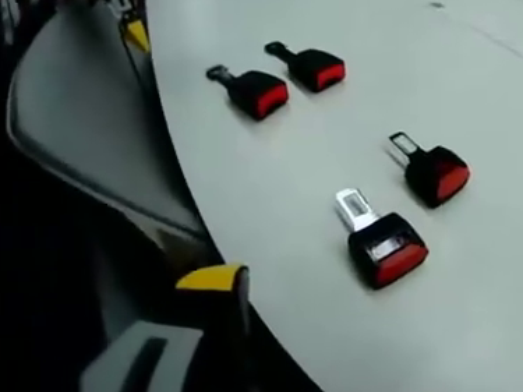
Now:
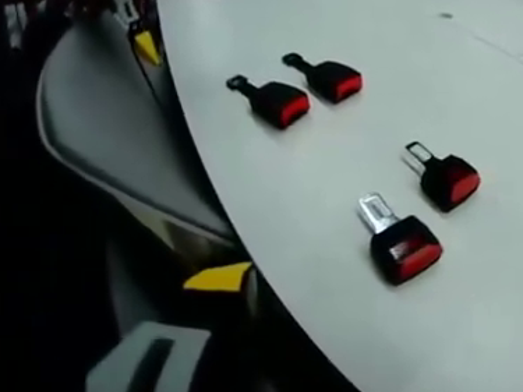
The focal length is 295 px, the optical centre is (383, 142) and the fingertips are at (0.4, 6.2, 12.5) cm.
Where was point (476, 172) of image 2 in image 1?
[465, 165]
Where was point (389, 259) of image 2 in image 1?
[368, 261]
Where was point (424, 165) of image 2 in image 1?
[409, 157]
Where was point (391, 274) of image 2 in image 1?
[370, 277]
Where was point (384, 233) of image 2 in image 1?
[363, 232]
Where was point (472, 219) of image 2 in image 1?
[460, 216]
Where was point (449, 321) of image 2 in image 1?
[435, 328]
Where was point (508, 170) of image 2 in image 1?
[497, 163]
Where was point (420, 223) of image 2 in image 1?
[403, 221]
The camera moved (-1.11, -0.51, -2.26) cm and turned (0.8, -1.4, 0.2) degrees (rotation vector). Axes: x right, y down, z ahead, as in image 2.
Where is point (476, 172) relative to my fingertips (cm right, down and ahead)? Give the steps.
Same point in image 1: (465, 165)
Lens distortion: small
Corrected for the turn = (465, 165) rotated by (-0.8, 1.4, -0.2) degrees = (473, 169)
Disparity in x = 473 - 476 = -3 px, too small to triangulate
Depth ≈ 29.2 cm
Right of the camera ≈ 9.5 cm
Down from the camera ≈ 3.1 cm
Offset = (right, down, depth) - fingertips = (9.5, 3.1, 29.2) - (0.4, 6.2, 12.5) = (9.1, -3.1, 16.7) cm
Between the fingers? no
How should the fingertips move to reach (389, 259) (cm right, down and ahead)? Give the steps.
Same point in image 1: (368, 261)
Lens distortion: too large to triangulate
Depth ≈ 22.5 cm
Right of the camera ≈ 0.5 cm
Down from the camera ≈ 9.5 cm
Offset = (right, down, depth) - fingertips = (0.5, 9.5, 22.5) - (0.4, 6.2, 12.5) = (0.1, 3.3, 10.0) cm
Between the fingers? no
